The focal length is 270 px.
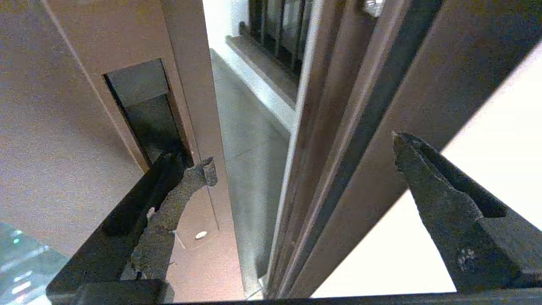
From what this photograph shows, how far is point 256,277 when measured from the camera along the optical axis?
3.426 ft

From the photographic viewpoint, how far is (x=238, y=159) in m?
1.310

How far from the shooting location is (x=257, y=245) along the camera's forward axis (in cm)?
109.9

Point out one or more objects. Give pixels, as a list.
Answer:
- balcony floor [250,139]
- black barred railing [279,30]
- recessed handle [148,109]
